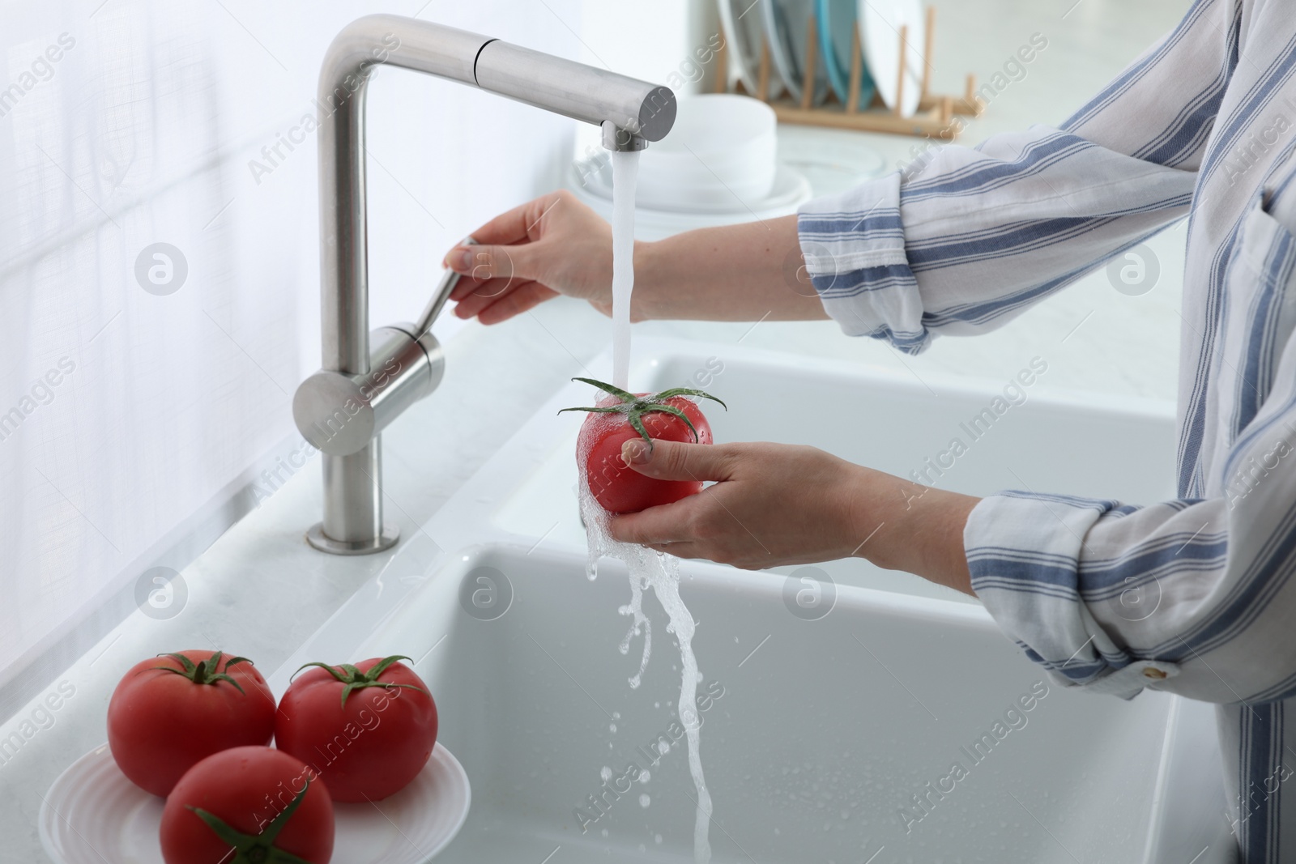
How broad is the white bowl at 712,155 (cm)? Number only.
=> 13.2
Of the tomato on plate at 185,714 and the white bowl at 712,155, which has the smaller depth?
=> tomato on plate
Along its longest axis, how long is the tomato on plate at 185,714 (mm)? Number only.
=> 73
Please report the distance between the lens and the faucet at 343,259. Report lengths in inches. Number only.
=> 41.4
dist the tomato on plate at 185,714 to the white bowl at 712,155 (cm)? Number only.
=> 85.8
